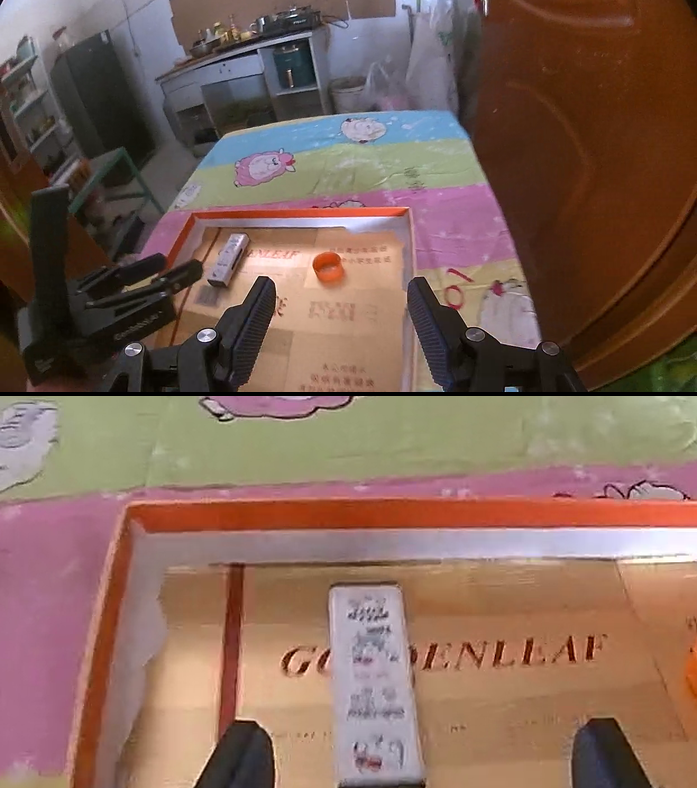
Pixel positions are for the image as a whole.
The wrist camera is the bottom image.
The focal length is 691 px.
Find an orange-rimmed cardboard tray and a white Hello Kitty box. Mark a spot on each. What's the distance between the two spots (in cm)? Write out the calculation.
Orange-rimmed cardboard tray: at (96, 658), depth: about 18.6 cm
White Hello Kitty box: at (376, 679), depth: about 20.9 cm
Difference across the image: about 8.2 cm
Depth difference = 20.9 - 18.6 = 2.3 cm
Straight-line distance = sqrt(difference across the image^2 + depth difference^2) = sqrt(8.2^2 + 2.3^2) = 8.5 cm
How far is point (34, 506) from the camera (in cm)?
26.1
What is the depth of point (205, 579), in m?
0.244
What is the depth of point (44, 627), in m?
0.221
